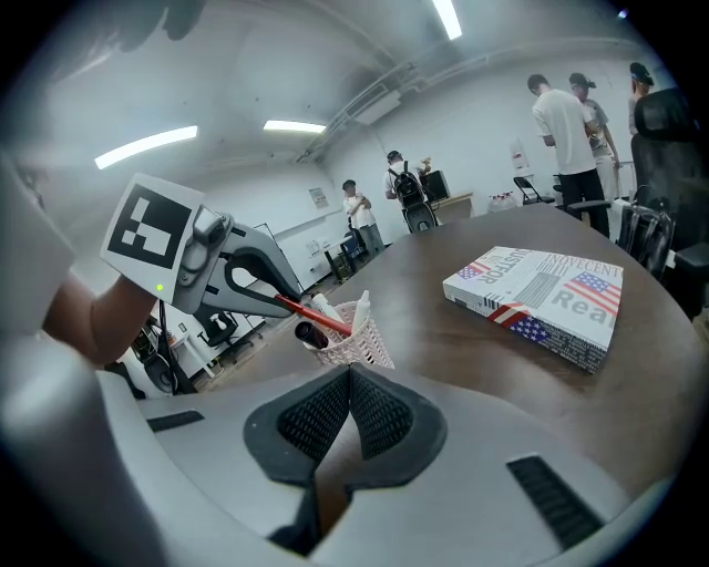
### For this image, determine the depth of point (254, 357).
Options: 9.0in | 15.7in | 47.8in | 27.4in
15.7in

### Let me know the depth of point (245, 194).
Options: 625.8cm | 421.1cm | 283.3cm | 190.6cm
283.3cm

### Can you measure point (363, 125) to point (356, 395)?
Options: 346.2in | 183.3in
183.3in

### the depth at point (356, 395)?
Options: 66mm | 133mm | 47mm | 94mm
94mm

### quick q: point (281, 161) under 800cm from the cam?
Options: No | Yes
Yes

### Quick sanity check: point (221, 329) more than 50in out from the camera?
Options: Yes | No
Yes

